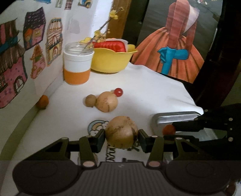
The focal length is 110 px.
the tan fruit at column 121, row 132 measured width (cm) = 4.3
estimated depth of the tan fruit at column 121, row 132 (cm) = 13.5
